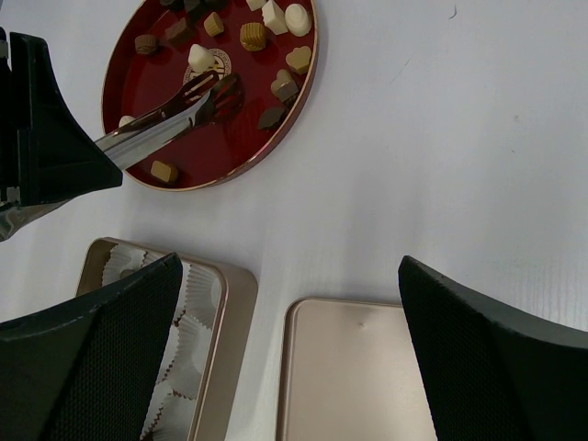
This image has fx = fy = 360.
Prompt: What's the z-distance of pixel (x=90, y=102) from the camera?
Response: 52.3cm

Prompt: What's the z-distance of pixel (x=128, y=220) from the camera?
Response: 44.8cm

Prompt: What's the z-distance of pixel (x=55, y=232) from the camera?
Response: 49.9cm

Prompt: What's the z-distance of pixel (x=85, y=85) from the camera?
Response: 53.5cm

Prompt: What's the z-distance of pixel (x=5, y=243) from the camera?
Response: 54.0cm

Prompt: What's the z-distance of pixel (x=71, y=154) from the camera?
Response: 24.8cm

